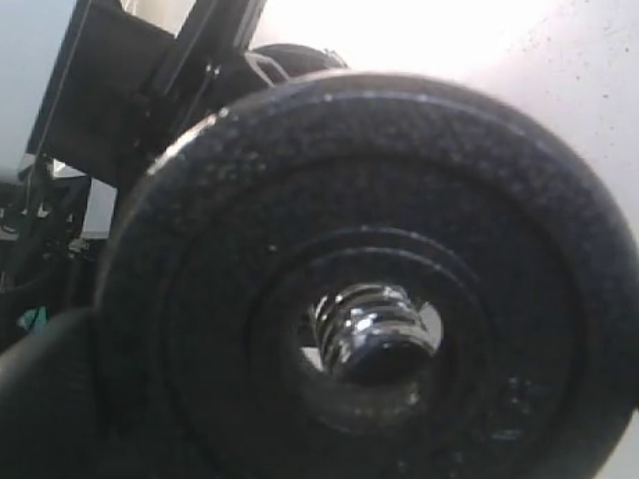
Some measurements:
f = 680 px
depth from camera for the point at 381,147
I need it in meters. About 0.085 m.
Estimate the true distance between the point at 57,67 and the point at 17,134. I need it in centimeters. Looks like 2.5 cm.
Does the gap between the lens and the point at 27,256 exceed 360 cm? No.
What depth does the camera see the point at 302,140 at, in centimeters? About 8.4 cm.
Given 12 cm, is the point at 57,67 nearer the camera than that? No.
